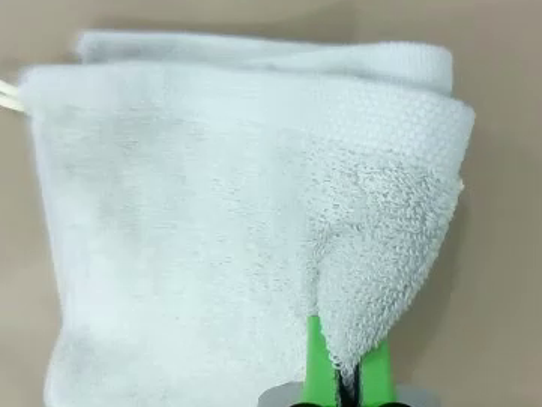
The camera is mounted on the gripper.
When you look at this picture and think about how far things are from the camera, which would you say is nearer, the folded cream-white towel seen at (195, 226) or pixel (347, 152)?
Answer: Pixel (347, 152).
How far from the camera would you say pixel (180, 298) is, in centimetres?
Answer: 19 cm.
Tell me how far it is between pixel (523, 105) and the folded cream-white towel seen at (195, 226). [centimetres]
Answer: 12 cm.
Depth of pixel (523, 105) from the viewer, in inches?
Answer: 7 in.
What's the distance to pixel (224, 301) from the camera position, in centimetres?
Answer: 18 cm.
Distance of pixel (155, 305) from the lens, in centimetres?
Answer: 20 cm.
